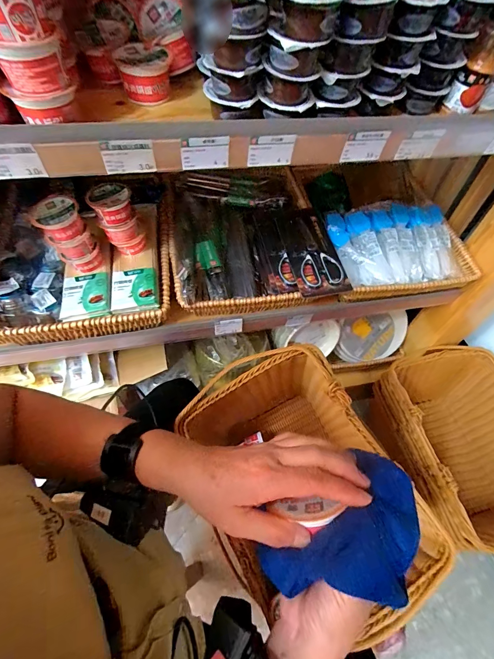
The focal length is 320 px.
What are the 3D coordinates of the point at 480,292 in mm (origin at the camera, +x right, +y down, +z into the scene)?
(567, -91, 773)

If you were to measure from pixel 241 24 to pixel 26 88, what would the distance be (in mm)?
229

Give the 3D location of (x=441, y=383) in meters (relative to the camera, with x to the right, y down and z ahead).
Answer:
(0.649, 0.179, 1.063)

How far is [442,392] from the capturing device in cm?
108.1

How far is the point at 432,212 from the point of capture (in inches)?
31.58

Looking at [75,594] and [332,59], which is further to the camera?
[332,59]

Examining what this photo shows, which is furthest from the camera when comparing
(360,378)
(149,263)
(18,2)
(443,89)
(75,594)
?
(360,378)

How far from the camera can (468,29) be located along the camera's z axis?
1.245ft

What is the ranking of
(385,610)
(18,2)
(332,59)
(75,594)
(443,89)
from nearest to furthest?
(75,594)
(18,2)
(332,59)
(443,89)
(385,610)

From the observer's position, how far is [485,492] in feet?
3.16

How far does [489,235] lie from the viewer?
0.72 metres

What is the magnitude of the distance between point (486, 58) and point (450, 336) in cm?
70.8

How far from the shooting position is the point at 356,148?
44.1 cm

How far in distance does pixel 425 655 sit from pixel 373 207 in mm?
1153

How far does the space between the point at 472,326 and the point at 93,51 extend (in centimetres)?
101.0

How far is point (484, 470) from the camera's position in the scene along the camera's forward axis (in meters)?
0.99

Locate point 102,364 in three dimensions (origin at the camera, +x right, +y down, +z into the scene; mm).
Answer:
(-388, 93, 855)

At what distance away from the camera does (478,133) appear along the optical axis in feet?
1.51

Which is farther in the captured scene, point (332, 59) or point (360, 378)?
point (360, 378)

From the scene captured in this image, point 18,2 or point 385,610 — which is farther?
point 385,610

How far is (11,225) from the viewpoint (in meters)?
0.66

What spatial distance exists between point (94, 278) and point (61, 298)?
0.07m

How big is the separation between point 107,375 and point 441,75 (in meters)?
0.90
